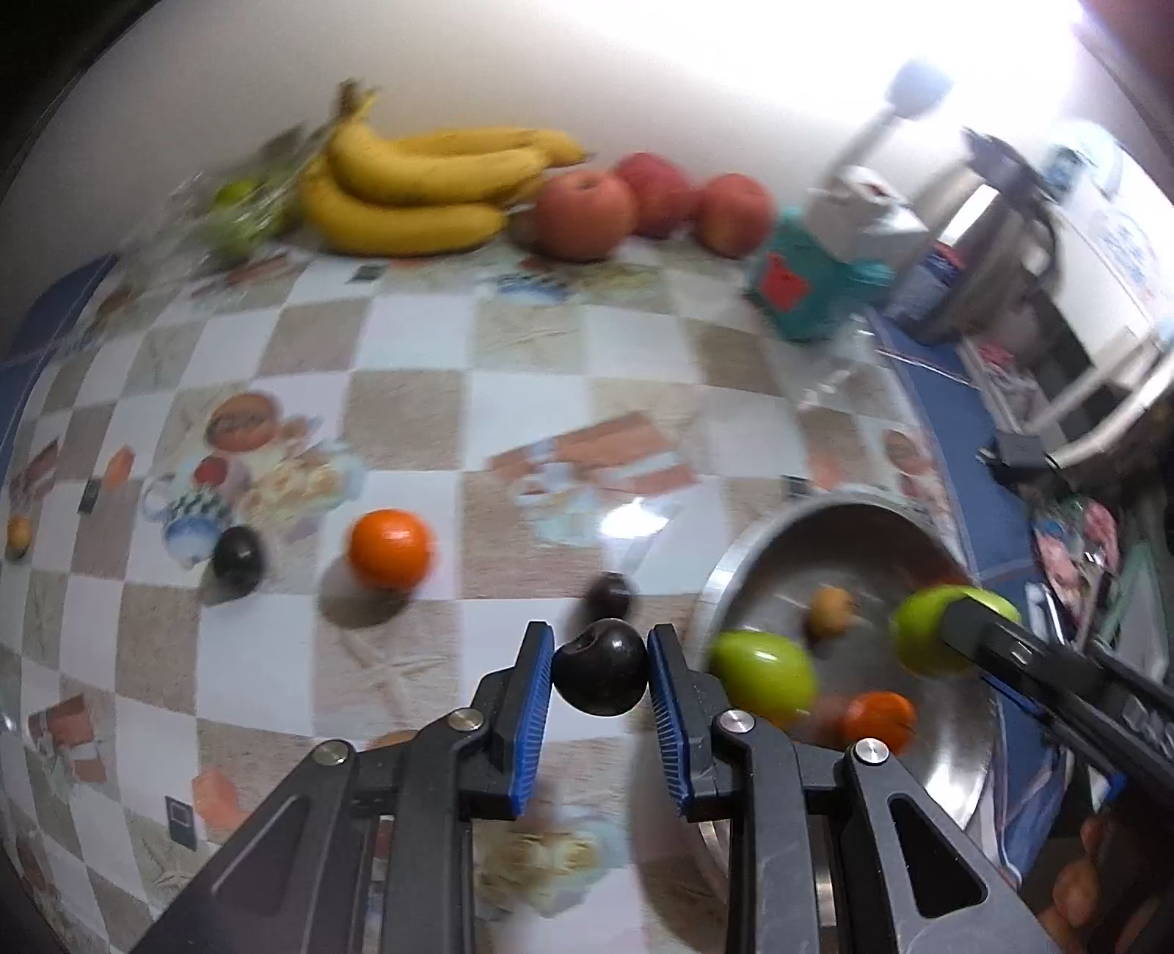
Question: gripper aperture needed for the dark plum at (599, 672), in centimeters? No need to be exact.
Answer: Around 3 cm.

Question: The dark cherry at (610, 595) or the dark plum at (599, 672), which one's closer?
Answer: The dark plum.

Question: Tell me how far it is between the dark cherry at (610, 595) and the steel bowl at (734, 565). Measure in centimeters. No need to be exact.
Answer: Around 5 cm.

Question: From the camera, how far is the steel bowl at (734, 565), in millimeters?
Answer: Around 182 mm.

